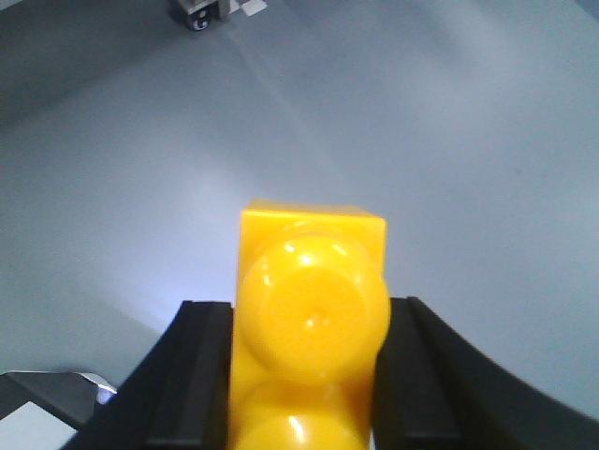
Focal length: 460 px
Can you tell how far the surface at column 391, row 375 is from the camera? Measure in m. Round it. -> Depth: 0.09 m.
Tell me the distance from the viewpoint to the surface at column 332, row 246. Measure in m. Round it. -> That's 0.10 m.
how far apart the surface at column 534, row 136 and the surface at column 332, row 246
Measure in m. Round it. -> I get 1.41 m.
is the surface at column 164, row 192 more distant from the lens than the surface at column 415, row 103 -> No.
